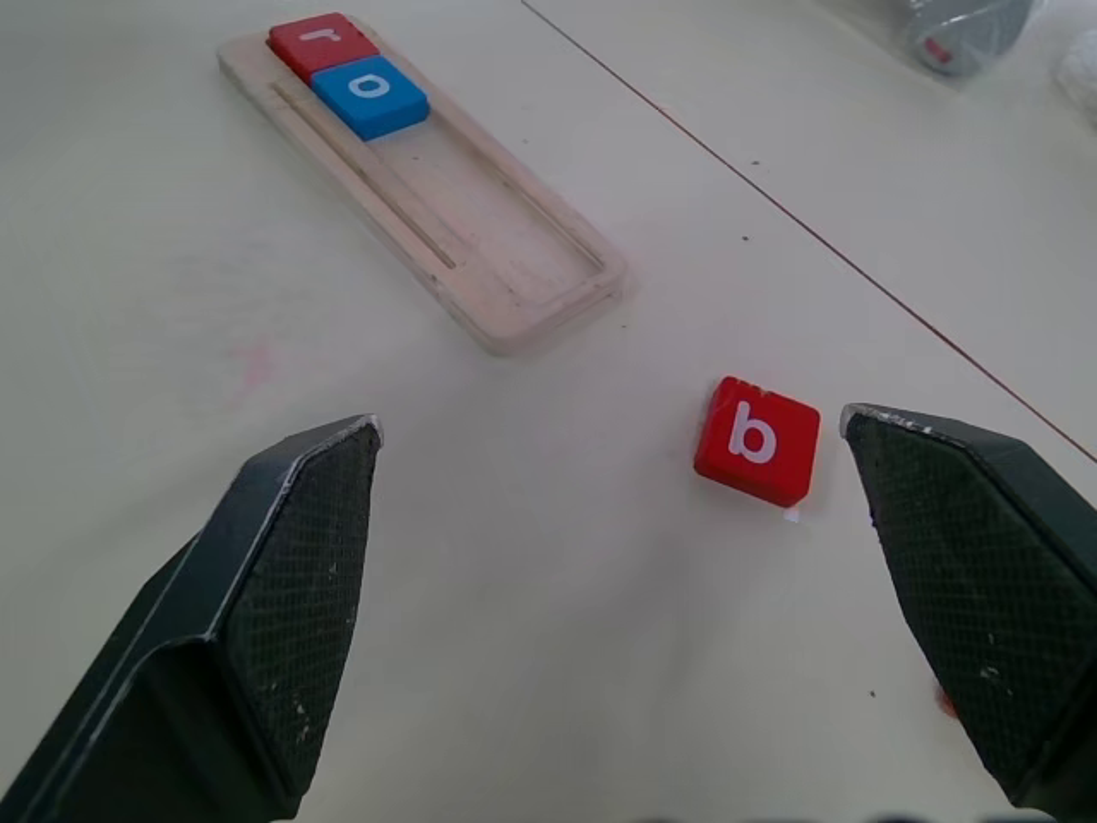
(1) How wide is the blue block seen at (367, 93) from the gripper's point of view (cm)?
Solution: 3.3 cm
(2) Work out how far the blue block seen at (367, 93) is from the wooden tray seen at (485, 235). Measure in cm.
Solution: 7.3 cm
